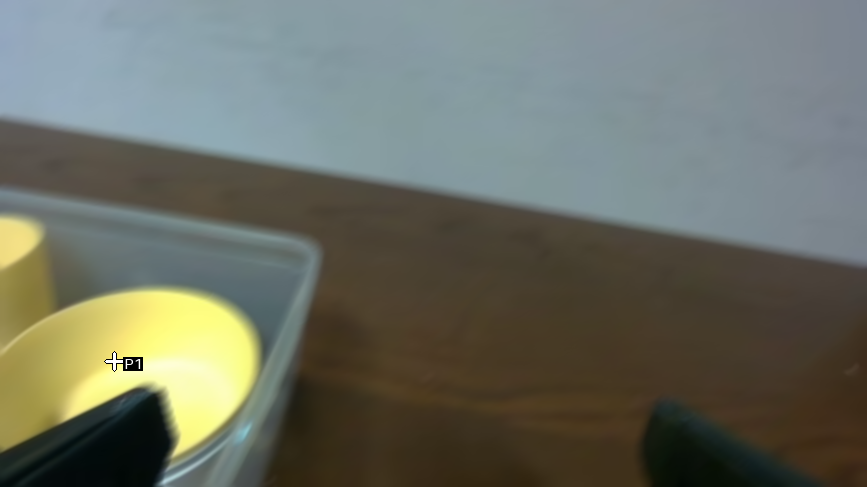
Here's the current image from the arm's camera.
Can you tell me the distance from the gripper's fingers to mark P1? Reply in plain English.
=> Around 244 mm, I'd say.
